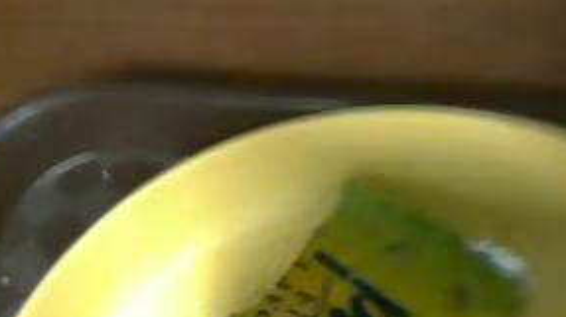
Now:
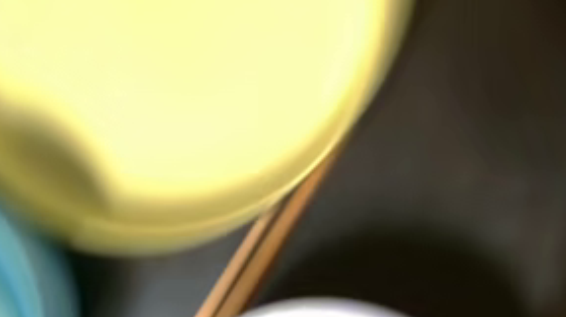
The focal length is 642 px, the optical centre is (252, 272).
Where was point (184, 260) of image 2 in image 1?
out of view
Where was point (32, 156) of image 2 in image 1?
out of view
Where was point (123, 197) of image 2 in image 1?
out of view
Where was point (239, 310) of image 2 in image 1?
out of view
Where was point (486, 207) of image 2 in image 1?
out of view
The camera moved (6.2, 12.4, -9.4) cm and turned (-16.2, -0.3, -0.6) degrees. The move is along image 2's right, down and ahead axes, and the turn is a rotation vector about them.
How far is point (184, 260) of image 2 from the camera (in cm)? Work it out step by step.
Same point in image 1: out of view, so can't triangulate
Depth ≈ 25.4 cm
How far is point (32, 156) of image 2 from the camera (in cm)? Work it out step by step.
Same point in image 1: out of view, so can't triangulate
Depth ≈ 25.7 cm
